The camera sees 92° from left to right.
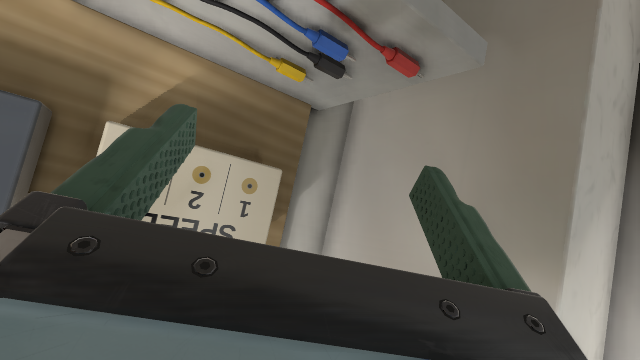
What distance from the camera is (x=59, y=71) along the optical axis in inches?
11.42

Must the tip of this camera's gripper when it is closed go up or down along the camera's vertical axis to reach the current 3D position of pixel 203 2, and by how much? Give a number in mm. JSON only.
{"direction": "up", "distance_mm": 132}

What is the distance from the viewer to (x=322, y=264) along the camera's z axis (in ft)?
0.215

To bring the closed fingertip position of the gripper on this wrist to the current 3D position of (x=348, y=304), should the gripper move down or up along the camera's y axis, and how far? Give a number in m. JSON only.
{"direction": "down", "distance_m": 0.036}

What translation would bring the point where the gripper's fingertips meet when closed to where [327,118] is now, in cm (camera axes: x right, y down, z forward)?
(1.5, -8.2, 32.4)

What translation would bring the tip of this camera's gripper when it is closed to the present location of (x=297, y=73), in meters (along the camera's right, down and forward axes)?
(-0.020, -0.100, 0.174)

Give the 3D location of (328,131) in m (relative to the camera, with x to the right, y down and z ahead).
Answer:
(0.013, -0.075, 0.478)

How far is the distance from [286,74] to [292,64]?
0.039 feet

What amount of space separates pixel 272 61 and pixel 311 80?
0.049 metres

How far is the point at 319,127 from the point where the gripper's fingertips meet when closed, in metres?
0.323

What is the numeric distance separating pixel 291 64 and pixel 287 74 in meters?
0.011

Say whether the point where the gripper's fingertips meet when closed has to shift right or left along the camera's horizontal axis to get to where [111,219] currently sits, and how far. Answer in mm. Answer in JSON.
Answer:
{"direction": "left", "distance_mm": 37}

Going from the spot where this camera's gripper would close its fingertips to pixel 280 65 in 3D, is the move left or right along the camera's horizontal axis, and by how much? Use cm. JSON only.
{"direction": "left", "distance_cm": 3.7}

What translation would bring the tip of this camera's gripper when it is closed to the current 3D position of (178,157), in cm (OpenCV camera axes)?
(-5.5, 0.3, -2.5)

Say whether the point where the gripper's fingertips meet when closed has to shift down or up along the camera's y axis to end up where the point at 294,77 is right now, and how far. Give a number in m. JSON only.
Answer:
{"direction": "up", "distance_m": 0.097}

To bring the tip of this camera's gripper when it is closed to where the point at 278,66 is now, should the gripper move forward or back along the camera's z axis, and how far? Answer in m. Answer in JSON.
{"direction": "forward", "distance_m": 0.165}

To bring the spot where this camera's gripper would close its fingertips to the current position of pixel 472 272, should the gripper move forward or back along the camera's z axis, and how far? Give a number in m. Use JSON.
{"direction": "back", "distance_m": 0.048}

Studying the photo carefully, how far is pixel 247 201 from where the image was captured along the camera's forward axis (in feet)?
1.118

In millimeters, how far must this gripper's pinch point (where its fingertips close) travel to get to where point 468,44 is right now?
177

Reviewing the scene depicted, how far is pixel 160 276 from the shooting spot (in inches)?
2.10
